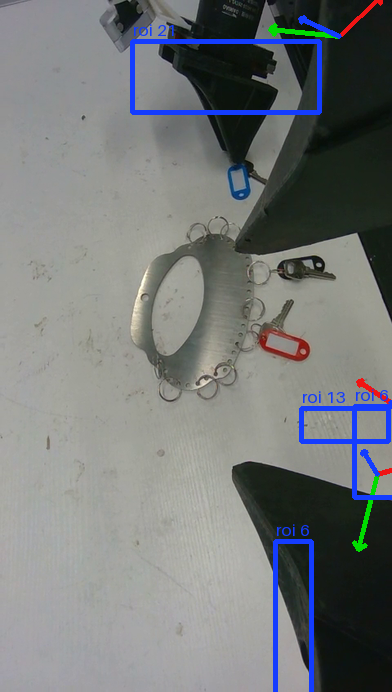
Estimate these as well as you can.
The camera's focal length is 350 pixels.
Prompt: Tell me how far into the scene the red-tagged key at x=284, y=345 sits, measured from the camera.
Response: Roughly 13.4 inches from the viewpoint.

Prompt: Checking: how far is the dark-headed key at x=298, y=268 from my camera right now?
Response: About 14.2 inches.

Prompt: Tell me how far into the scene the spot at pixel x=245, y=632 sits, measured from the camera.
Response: Around 10.7 inches.

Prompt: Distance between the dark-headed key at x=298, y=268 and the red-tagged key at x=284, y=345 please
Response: I'd say 3.3 inches.

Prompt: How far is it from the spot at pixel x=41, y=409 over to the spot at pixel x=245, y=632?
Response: About 10.3 inches apart.

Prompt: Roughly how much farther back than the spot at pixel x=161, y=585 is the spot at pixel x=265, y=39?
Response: Estimated 7.6 inches.

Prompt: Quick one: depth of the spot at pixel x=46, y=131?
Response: Its depth is about 18.5 inches.

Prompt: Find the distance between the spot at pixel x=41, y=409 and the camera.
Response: Roughly 13.7 inches.

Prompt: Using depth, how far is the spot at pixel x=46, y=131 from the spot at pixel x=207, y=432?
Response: Looks like 17.7 inches.

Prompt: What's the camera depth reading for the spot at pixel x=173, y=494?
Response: 12.2 inches.

